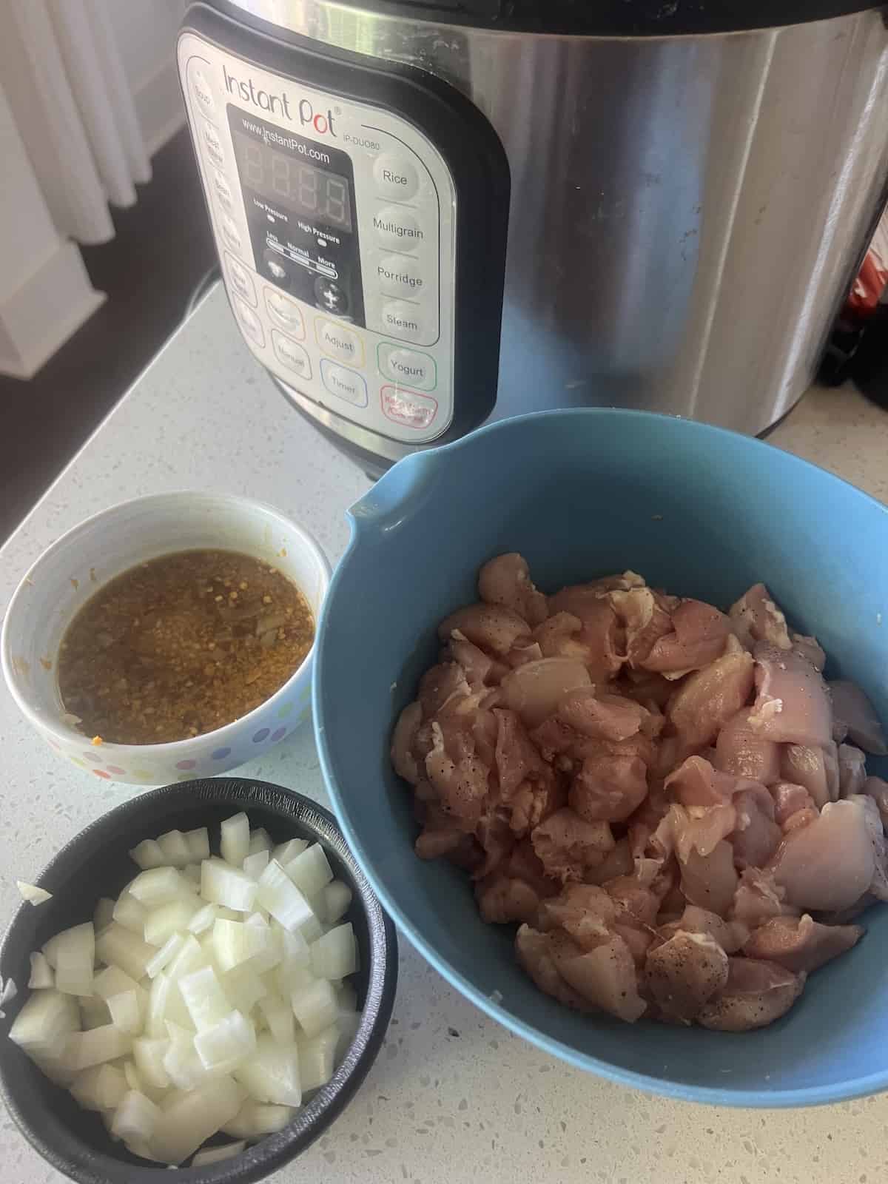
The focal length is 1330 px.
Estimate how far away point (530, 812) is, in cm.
46.7
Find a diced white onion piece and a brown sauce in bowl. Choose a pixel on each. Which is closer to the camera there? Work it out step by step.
Diced white onion piece: at (195, 1119), depth ≈ 42.8 cm
Brown sauce in bowl: at (181, 645), depth ≈ 53.3 cm
Comparison: 42.8 < 53.3
Closer to the camera: diced white onion piece
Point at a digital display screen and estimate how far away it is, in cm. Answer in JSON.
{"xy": [294, 183], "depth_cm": 46.0}
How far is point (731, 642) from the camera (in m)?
0.494
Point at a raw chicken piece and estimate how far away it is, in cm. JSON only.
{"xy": [801, 941], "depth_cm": 42.3}
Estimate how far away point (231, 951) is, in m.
0.445
